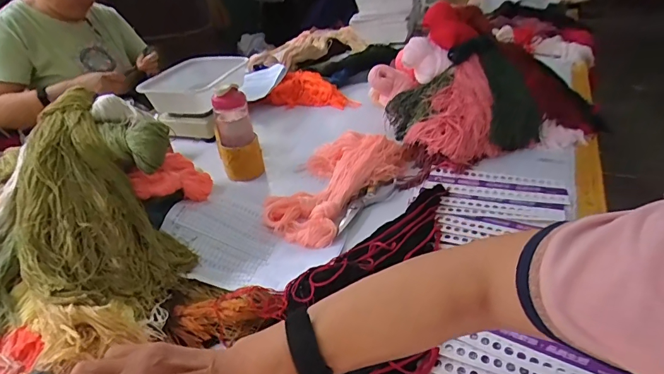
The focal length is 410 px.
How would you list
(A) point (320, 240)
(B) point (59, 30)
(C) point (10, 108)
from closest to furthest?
1. (A) point (320, 240)
2. (C) point (10, 108)
3. (B) point (59, 30)

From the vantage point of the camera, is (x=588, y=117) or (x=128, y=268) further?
(x=588, y=117)

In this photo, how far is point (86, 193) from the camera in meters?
0.566

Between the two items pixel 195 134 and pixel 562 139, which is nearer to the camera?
pixel 562 139

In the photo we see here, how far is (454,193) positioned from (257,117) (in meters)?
0.727

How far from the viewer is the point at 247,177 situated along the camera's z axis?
0.900 metres

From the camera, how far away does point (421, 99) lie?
0.917m

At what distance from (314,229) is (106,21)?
1289 millimetres

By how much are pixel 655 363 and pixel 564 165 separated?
0.677m

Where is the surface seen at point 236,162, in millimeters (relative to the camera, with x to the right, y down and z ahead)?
(-207, -53, 877)

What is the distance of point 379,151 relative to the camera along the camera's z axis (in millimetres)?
844

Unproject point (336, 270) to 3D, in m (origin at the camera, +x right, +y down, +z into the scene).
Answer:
(0.005, 0.111, 0.542)

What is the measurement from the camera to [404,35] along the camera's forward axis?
2224mm

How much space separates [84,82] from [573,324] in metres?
1.308

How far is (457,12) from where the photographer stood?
1.024m

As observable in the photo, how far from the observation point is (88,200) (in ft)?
1.838

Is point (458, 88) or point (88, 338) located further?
point (458, 88)

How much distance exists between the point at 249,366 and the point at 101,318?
0.243 meters

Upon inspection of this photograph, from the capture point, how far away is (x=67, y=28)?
1302 mm

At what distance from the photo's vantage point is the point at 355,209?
74.1 cm

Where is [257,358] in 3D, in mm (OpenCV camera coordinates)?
(-60, 138, 327)

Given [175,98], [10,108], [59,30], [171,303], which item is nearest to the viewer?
[171,303]

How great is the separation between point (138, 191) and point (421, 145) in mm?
577
